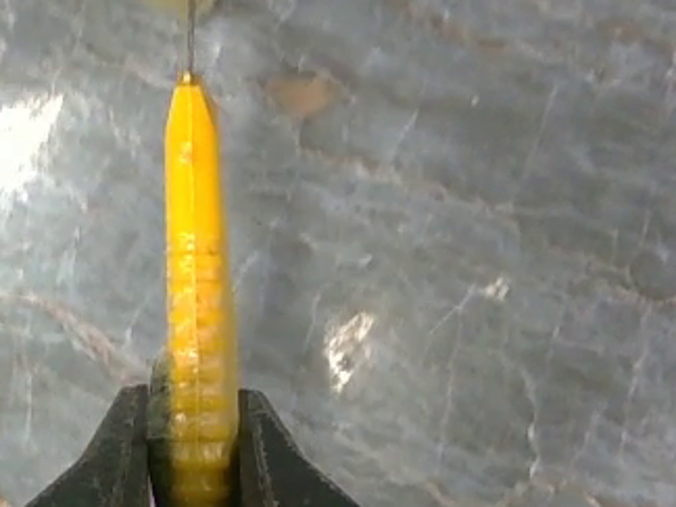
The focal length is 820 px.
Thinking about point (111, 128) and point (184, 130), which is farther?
point (111, 128)

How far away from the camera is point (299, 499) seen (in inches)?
3.68

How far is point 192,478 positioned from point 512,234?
0.097 m

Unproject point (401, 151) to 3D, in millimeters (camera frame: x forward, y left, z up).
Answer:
(174, -13, 21)

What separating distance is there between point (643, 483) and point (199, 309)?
0.399 ft

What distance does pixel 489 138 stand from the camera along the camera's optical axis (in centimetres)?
17.6

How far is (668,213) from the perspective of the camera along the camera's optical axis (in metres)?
0.182

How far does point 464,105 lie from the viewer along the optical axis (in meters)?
0.175

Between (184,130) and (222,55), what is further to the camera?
(222,55)

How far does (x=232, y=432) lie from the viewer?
111 mm

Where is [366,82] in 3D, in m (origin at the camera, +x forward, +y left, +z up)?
(0.172, -0.005, 0.035)

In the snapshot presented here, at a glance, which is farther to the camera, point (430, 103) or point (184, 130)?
point (430, 103)

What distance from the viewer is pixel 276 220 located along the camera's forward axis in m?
0.172

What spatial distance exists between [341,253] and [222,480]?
75 mm

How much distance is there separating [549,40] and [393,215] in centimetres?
4.7

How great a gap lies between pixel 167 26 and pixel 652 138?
0.102 metres

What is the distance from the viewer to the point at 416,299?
0.177m

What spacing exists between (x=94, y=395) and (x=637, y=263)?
0.389 ft

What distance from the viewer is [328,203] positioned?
17.3 centimetres

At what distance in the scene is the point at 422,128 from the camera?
0.174 meters

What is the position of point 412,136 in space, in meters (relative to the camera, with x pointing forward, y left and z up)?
(0.174, -0.015, 0.024)
